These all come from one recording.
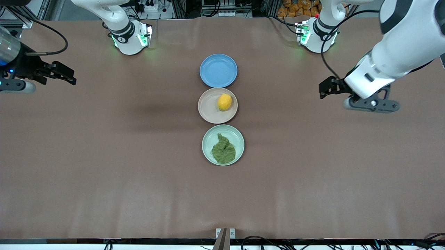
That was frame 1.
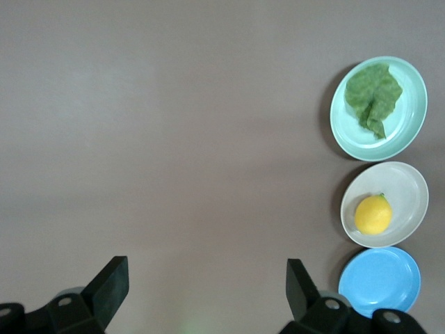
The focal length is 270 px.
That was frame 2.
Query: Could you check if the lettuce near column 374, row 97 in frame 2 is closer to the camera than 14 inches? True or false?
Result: False
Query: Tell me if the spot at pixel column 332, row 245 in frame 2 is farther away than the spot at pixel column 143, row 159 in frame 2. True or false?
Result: True
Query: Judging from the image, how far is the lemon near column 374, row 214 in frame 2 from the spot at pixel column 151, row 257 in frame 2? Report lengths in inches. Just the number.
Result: 18.7
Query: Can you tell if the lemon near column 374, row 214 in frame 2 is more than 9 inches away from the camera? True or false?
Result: True
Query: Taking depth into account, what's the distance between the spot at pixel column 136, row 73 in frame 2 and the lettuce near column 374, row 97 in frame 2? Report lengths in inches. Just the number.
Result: 18.1
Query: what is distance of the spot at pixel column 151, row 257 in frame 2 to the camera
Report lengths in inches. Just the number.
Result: 23.1
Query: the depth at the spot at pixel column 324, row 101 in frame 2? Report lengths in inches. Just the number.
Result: 21.0
